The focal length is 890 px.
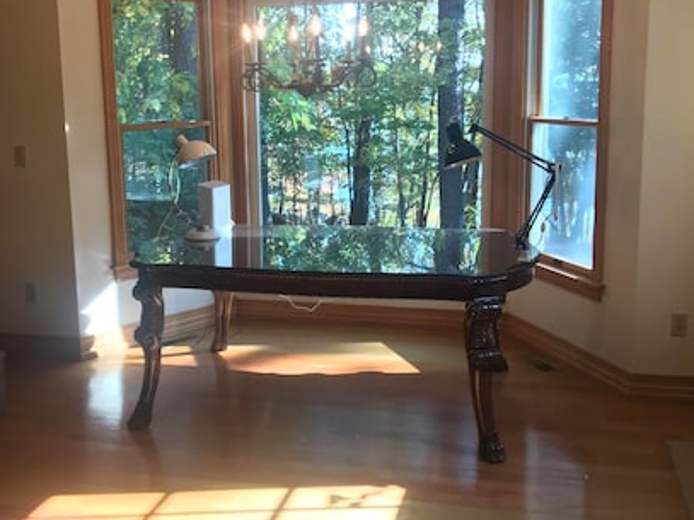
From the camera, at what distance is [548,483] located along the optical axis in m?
3.39

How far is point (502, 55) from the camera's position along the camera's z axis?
16.7 feet

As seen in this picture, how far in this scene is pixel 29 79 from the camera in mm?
4597

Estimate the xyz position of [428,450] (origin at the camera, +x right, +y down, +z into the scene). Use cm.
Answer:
(33, 78, 368)

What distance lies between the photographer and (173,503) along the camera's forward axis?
10.6 feet

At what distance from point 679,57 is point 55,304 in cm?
337

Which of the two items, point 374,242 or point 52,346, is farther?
point 52,346

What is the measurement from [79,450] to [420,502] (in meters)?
1.45

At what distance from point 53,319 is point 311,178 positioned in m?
1.78

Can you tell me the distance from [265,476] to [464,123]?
8.75 feet

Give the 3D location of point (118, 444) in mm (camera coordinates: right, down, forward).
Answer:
(-970, 782, 3736)

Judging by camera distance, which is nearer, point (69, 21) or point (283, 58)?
point (69, 21)

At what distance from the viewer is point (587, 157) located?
462cm

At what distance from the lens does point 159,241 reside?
4.14 m

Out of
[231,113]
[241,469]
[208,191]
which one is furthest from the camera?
[231,113]

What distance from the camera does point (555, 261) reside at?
490 centimetres

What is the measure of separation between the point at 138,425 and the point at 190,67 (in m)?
2.29

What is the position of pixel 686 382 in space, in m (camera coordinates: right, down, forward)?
(1.58, 0.57, 4.24)

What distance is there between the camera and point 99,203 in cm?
484

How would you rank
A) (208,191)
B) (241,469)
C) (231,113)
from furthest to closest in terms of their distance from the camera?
1. (231,113)
2. (208,191)
3. (241,469)

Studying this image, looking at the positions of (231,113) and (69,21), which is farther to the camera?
(231,113)

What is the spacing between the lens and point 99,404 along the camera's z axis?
417 cm

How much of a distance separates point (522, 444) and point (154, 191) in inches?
102
